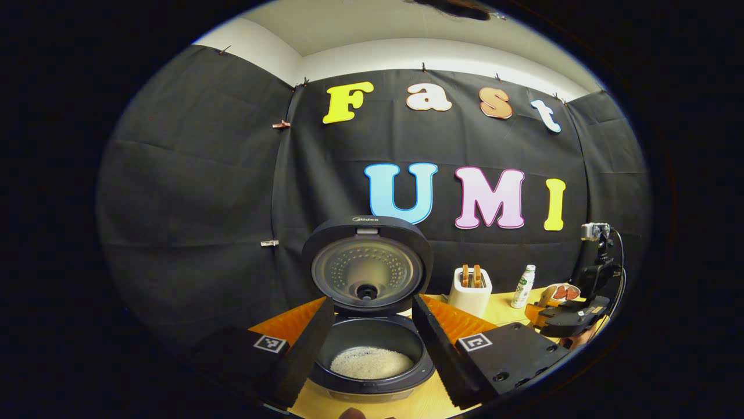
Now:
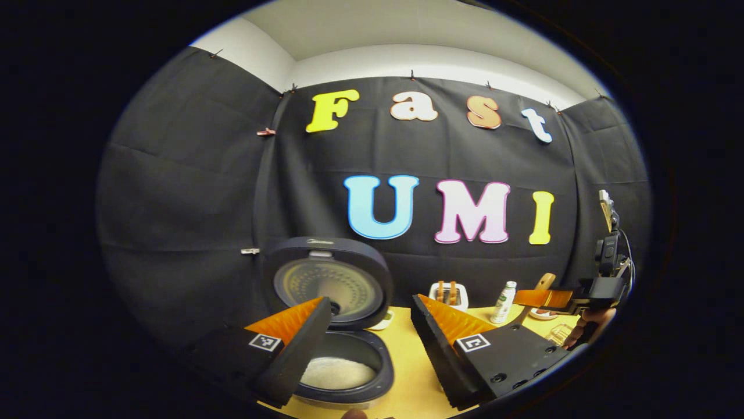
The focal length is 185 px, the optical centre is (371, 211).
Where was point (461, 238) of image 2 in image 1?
[480, 223]
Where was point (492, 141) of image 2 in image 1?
[504, 130]
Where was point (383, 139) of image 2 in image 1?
[400, 128]
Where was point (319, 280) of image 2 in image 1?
[358, 261]
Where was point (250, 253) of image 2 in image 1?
[270, 245]
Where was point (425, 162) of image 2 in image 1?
[443, 150]
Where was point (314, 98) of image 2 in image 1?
[328, 90]
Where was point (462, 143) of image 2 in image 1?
[477, 132]
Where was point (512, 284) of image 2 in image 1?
[532, 267]
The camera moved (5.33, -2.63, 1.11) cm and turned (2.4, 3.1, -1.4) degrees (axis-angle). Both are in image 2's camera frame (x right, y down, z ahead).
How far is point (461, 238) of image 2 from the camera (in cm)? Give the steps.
Match in image 1: (480, 223)
Lens distortion: too large to triangulate
Estimated depth: about 75.4 cm
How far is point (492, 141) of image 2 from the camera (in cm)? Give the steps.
Match in image 1: (504, 130)
Lens distortion: too large to triangulate
Estimated depth: about 72.6 cm
